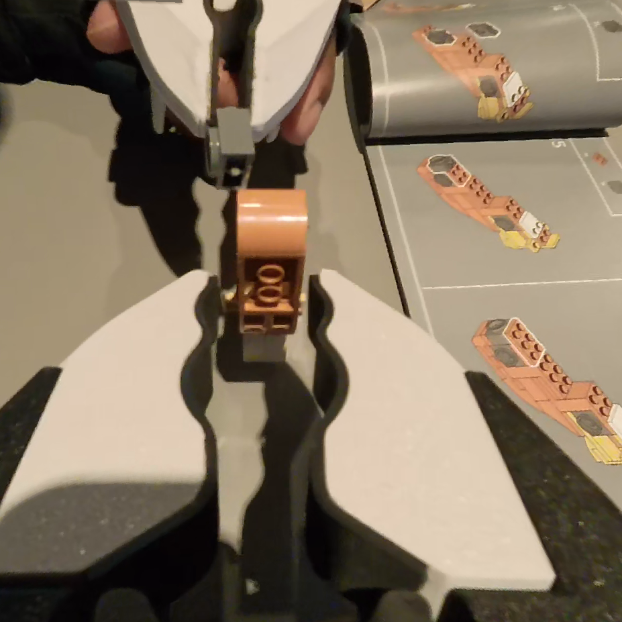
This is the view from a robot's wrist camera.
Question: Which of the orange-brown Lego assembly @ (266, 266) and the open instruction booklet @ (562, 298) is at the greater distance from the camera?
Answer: the open instruction booklet

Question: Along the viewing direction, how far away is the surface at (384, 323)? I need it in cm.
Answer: 10.8 cm

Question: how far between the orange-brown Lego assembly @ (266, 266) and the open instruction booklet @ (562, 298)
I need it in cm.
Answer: 15.0 cm

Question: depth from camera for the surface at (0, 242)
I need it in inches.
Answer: 8.8 in

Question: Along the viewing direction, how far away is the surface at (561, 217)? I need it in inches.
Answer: 10.0 in

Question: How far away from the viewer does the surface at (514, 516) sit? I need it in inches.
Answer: 2.9 in

